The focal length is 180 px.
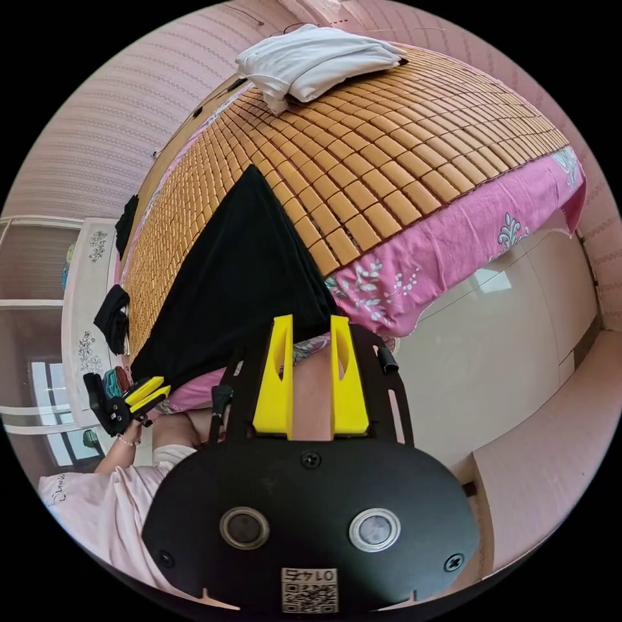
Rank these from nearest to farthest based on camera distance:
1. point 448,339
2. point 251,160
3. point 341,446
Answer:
point 341,446 → point 251,160 → point 448,339

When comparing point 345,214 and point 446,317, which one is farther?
point 446,317

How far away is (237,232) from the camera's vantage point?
0.723ft

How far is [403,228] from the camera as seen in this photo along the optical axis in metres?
0.135

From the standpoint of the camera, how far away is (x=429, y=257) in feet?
0.450

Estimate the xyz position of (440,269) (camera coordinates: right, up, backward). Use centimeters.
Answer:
(11.9, 4.5, -14.1)

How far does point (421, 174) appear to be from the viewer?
0.121 metres

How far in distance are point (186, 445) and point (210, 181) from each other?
2.130 ft

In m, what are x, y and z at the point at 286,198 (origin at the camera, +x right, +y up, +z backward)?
(-0.031, 0.143, -0.190)

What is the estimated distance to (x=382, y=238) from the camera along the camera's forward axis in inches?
5.71

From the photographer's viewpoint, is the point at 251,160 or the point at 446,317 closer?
the point at 251,160

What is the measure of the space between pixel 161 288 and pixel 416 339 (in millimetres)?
772

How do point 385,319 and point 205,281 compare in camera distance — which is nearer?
point 385,319

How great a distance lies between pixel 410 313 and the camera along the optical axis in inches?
6.96

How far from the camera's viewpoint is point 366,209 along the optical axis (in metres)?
0.150

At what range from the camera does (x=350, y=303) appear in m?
0.172

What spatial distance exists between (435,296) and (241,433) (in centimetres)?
19.3

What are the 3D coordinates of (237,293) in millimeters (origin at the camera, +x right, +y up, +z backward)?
(-98, 33, -225)

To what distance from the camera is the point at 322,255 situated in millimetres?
171

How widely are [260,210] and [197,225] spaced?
174mm

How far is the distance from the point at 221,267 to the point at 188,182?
363 millimetres

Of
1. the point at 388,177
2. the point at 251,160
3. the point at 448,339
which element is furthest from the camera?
the point at 448,339

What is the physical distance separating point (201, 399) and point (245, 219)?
361 mm
